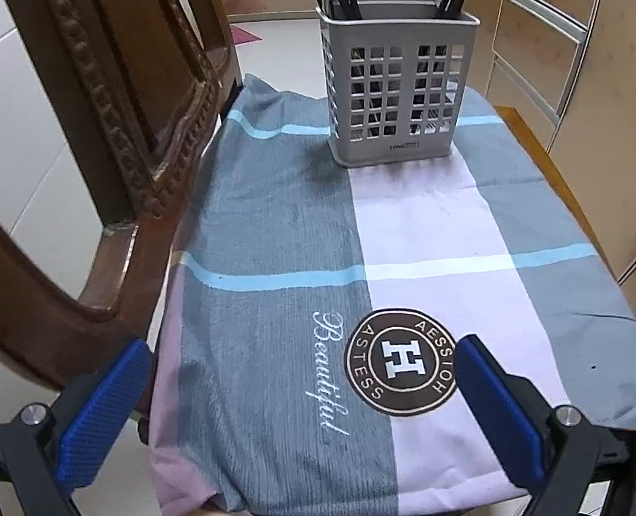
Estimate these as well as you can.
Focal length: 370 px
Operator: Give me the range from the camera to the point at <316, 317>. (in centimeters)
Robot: 26.9 cm, roughly.
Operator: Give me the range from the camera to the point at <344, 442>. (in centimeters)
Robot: Looks like 21.3 cm.
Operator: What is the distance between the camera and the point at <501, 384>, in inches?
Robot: That's 3.3 in.
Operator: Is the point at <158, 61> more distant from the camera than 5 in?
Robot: yep
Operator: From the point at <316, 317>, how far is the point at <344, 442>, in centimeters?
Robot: ~9.4 cm
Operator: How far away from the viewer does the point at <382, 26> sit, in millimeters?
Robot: I'd say 255 mm.
